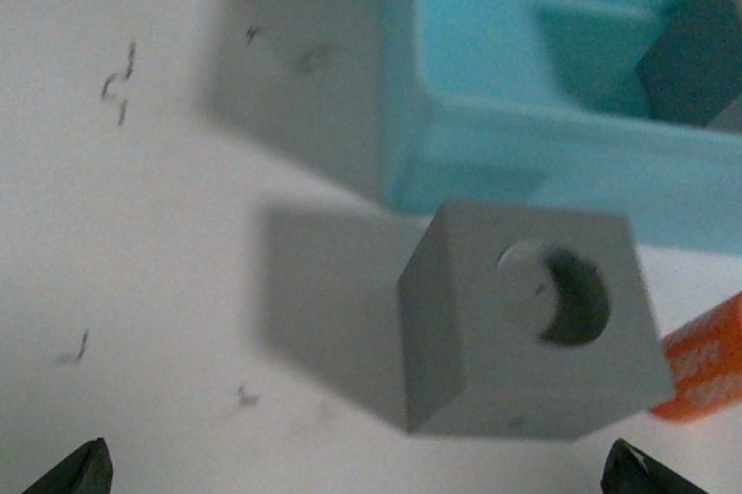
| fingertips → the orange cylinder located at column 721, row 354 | 253 millimeters |
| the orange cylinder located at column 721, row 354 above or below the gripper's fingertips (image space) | above |
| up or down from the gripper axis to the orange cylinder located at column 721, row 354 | down |
